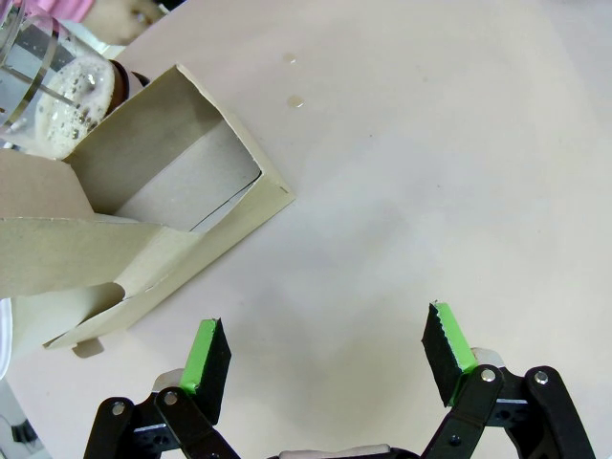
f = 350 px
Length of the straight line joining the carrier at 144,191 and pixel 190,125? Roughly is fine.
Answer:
72 millimeters
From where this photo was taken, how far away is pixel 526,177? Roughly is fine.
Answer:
222 millimeters
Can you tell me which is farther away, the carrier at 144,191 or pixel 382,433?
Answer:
The carrier at 144,191
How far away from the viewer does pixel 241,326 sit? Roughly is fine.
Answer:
246 millimeters
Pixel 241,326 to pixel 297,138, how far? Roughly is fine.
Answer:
144 millimeters
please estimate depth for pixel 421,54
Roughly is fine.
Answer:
238 millimeters
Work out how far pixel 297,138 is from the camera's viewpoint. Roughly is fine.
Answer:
248 millimeters
